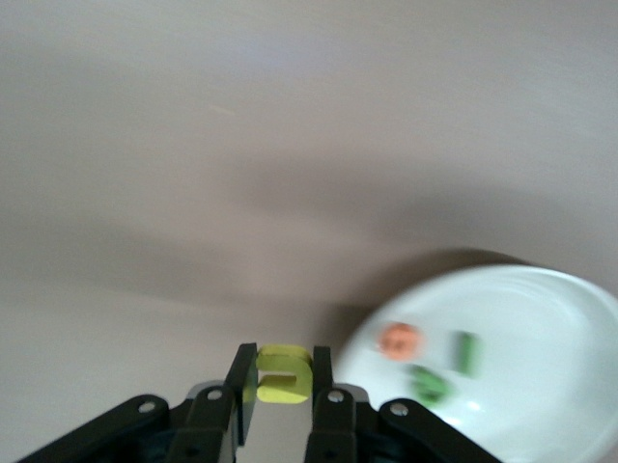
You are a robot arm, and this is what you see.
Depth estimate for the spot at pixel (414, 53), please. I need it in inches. 7.5 inches
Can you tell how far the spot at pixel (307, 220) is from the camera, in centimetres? 21.9 centimetres
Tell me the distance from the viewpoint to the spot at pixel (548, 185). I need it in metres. 0.216 metres
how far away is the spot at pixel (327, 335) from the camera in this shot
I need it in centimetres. 24.6 centimetres
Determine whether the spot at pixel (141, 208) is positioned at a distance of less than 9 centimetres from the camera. No
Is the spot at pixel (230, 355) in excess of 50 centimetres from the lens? No
